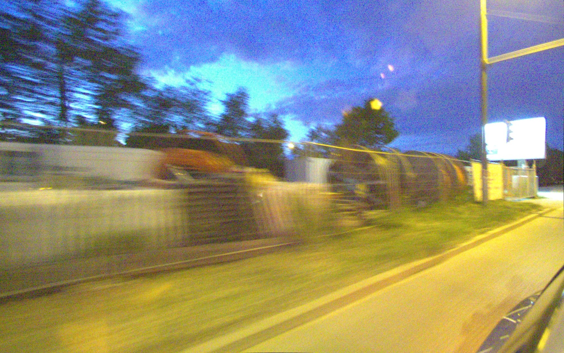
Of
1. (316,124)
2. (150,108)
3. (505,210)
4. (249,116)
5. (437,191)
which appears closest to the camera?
(505,210)

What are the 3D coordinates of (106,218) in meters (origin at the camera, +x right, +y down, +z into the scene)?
(-2.42, 0.61, 4.10)

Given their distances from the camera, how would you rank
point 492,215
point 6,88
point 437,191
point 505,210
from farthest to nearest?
point 6,88
point 437,191
point 505,210
point 492,215

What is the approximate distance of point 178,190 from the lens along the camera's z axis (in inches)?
181

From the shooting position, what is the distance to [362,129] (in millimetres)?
26512

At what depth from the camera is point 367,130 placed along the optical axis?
87.3 ft

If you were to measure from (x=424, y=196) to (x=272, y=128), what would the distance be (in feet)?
40.9

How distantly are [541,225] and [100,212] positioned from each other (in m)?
11.0

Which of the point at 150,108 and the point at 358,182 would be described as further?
the point at 150,108

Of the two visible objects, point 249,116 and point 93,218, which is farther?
point 249,116

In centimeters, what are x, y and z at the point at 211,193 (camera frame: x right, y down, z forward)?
(-112, 33, 487)

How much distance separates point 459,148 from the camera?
4842 centimetres

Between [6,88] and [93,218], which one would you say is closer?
[93,218]

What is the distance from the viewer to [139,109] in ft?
50.0

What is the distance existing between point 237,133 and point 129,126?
6195 millimetres

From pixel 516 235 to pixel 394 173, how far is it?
3.42m

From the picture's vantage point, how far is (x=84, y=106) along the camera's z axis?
13.2 meters

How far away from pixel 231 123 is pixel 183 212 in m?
15.8

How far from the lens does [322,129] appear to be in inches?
1053

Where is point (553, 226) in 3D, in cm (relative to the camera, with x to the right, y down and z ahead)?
(782, 147, 827)

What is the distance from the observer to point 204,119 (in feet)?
60.4

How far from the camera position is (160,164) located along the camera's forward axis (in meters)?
5.82

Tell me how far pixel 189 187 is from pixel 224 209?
71cm
